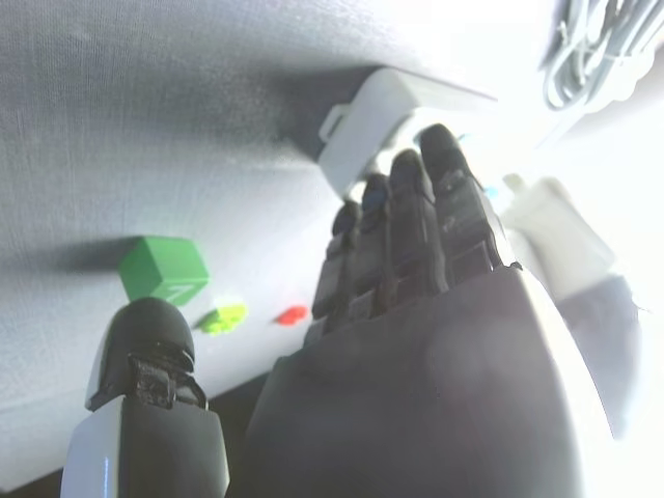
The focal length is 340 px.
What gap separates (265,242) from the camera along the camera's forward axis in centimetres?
23.9

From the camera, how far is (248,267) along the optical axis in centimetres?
25.7

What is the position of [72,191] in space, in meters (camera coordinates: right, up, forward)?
(-0.104, 0.025, 0.124)

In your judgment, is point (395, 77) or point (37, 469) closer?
point (395, 77)

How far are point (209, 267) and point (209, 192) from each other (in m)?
0.076

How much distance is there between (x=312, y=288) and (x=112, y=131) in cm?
29.3

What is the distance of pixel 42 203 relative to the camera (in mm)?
121

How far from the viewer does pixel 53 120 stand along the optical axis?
9.9 cm

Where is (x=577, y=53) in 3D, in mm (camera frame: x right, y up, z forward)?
(157, 142, 230)

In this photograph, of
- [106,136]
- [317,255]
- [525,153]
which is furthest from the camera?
[525,153]

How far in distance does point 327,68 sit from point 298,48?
1.9cm

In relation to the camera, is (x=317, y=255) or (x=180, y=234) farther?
(x=317, y=255)

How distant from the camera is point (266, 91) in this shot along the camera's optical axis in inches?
5.28

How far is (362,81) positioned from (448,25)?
0.049m

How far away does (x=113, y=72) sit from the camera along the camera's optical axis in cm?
9.8

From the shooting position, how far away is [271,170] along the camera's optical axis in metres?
0.178

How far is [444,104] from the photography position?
16.9 centimetres

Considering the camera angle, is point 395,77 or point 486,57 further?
point 486,57

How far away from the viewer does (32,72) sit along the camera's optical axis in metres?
0.086

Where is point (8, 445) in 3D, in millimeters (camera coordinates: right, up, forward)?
(-315, -173, 298)

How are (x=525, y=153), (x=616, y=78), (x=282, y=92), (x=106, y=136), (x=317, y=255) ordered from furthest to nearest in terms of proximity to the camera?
(x=525, y=153) → (x=317, y=255) → (x=616, y=78) → (x=282, y=92) → (x=106, y=136)

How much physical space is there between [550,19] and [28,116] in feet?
0.844

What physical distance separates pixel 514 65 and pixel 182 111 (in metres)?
0.209
